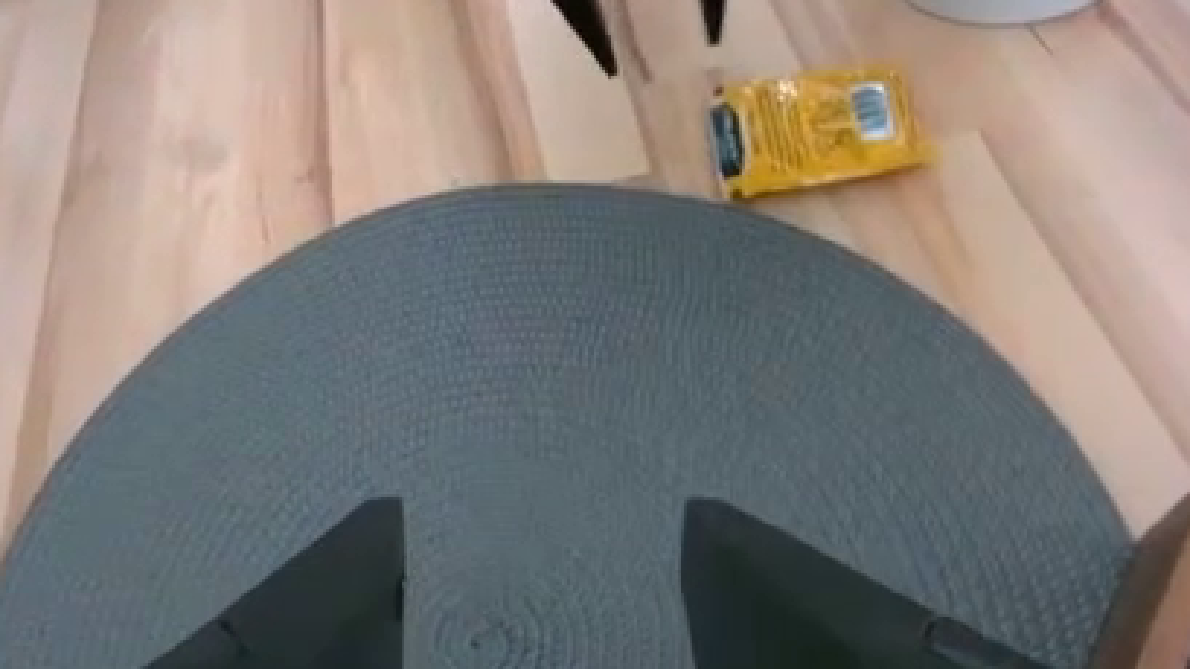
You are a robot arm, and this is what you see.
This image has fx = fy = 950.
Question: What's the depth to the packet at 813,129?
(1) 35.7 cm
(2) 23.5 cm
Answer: 1

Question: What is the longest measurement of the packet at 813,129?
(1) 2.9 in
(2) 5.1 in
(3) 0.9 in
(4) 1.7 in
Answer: 1

